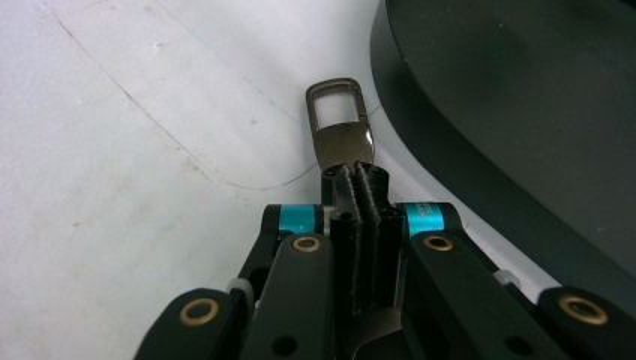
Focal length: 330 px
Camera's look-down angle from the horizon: 72°
